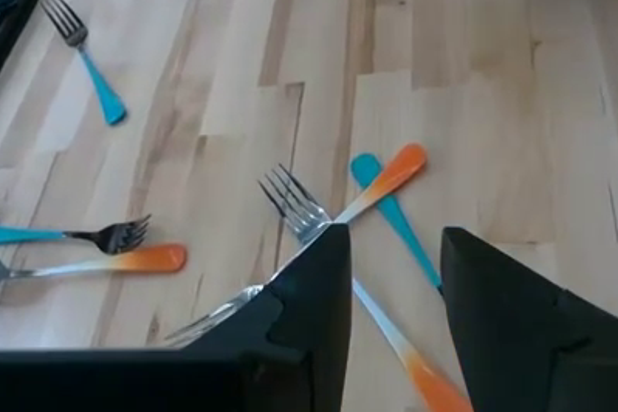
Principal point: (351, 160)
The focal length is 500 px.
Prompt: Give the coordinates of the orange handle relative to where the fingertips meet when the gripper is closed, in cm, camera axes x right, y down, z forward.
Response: (3.4, 10.5, 16.2)

